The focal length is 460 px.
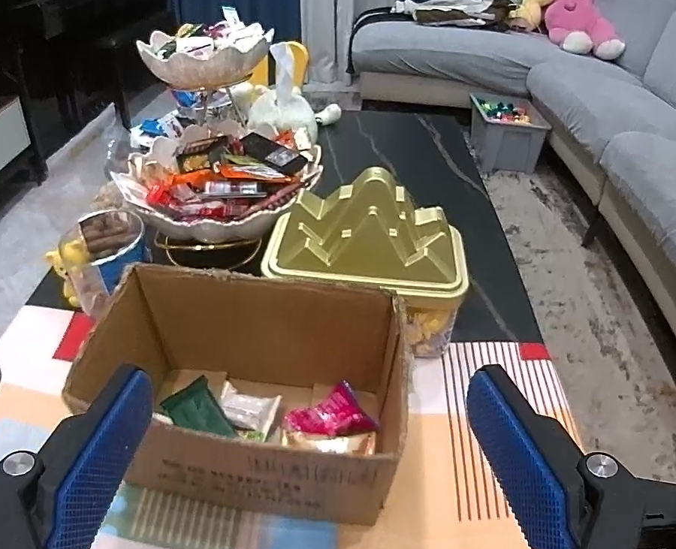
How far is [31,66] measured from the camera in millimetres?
1410

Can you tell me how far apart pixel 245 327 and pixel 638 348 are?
3.523 ft

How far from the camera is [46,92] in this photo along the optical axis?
1621mm

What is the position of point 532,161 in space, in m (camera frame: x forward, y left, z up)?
(1.667, -0.767, 0.431)

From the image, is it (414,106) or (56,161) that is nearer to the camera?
(56,161)

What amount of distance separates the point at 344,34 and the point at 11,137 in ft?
5.968

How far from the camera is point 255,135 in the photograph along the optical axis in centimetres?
68.3

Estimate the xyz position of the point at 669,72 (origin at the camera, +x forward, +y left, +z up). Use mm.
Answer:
(1423, -1401, 796)

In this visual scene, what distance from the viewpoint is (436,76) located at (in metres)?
1.765

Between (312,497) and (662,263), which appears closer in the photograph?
(312,497)

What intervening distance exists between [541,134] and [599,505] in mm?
1776

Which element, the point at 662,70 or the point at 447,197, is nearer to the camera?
the point at 447,197

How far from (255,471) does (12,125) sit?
1.702 m

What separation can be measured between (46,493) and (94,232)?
465mm

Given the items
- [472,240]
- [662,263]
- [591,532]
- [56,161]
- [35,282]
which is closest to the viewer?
[591,532]

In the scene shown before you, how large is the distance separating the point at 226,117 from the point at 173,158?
0.294 meters

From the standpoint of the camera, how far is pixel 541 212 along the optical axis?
1.497 meters

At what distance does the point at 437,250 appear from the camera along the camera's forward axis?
0.448 meters

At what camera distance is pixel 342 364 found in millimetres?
434

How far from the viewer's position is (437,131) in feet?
3.295

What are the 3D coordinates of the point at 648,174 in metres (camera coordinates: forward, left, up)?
(0.929, -0.764, 0.225)

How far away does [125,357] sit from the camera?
370 mm

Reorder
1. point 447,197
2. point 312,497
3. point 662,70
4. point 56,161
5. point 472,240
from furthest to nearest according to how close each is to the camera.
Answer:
point 662,70 → point 447,197 → point 472,240 → point 56,161 → point 312,497
